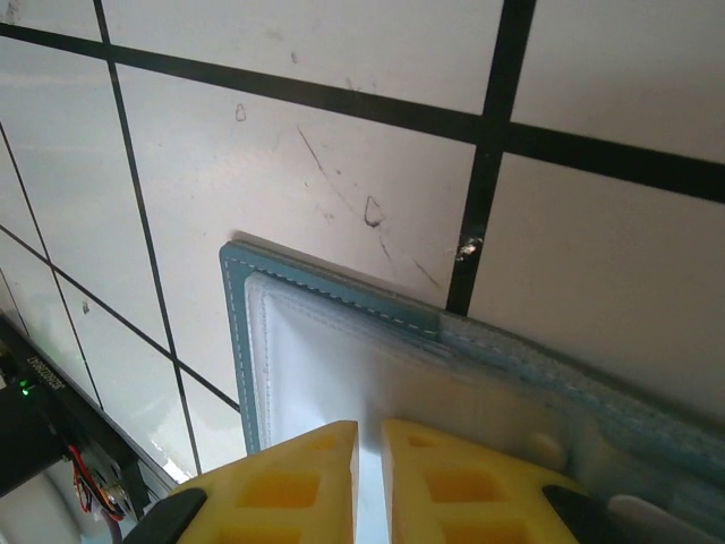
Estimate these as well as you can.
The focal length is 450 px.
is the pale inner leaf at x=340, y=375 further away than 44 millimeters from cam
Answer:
yes
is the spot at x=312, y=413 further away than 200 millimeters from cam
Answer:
no
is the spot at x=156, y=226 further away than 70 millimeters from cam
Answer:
yes
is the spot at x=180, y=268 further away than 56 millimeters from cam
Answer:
yes
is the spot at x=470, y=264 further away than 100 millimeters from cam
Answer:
no
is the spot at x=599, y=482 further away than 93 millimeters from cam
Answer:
no
